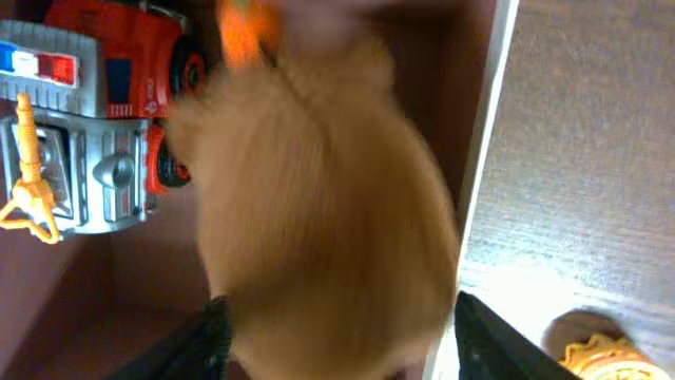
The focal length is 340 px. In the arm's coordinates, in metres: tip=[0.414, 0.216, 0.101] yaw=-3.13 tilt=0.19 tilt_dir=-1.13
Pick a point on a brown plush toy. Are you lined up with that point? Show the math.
Brown plush toy: at (326, 201)
Going straight down, the gripper lands at: (333, 314)
Error right in the image: about -0.004 m
Error up in the image: about 0.029 m
Image right, in the arm's axes = (cos(yaw), sin(yaw)) = (cos(-3.13), sin(-3.13)) = (-1.000, -0.012)
Image up, in the arm's axes = (-sin(yaw), cos(yaw)) = (0.012, -1.000)
Move = error right * image right + error up * image up = -0.004 * (-1.000, -0.012) + 0.029 * (0.012, -1.000) = (0.004, -0.029) m
New position = tip + move = (0.414, 0.216) + (0.004, -0.029) = (0.418, 0.187) m
Distance to move = sqrt(0.004^2 + (-0.029)^2) = 0.029 m
Lined up (within 0.02 m)? 0.029 >= 0.02, so no
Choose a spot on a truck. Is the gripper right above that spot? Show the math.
Truck: at (95, 126)
Going straight down, the gripper lands at: (333, 314)
Error right in the image: about -0.095 m
Error up in the image: about 0.048 m
Image right, in the arm's axes = (cos(yaw), sin(yaw)) = (cos(-3.13), sin(-3.13)) = (-1.000, -0.012)
Image up, in the arm's axes = (-sin(yaw), cos(yaw)) = (0.012, -1.000)
Move = error right * image right + error up * image up = -0.095 * (-1.000, -0.012) + 0.048 * (0.012, -1.000) = (0.096, -0.047) m
New position = tip + move = (0.414, 0.216) + (0.096, -0.047) = (0.510, 0.169) m
Distance to move = sqrt(0.096^2 + (-0.047)^2) = 0.107 m
Lined up (within 0.02 m)? 0.107 >= 0.02, so no
